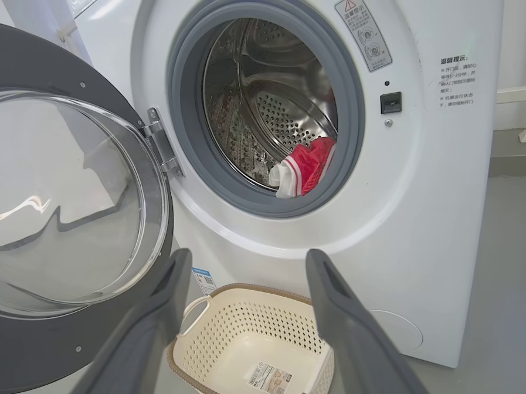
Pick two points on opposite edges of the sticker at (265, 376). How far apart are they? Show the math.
Actual span ≈ 7.0 cm
Edges: (253, 371), (287, 387)
Span in the image = √((287 − 253)² + (387 − 371)²) = 38 px
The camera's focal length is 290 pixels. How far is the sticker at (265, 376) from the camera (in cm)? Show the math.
Distance from the camera = focal length × actual span / span in the image = 290 × 7.0 / 38 = 53.4 cm
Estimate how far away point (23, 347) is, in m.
0.312
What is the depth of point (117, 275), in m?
0.428
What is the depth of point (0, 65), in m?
0.302
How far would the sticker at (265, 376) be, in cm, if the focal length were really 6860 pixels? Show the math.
Distance from the camera = focal length × actual span / span in the image = 6860 × 7.0 / 38 = 1263.7 cm
